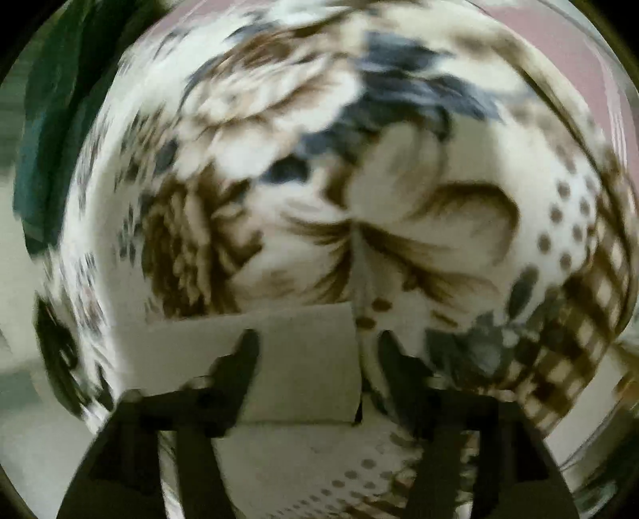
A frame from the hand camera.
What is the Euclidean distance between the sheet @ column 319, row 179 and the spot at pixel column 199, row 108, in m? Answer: 0.119 metres.
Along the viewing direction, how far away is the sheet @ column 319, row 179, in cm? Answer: 11.2 centimetres.
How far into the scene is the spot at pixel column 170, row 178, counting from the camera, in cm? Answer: 14.8 centimetres.
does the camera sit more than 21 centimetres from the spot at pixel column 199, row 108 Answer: No.
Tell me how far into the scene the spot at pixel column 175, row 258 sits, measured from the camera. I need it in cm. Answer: 15.1 centimetres.
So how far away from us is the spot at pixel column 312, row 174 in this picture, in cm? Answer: 11.3 centimetres.
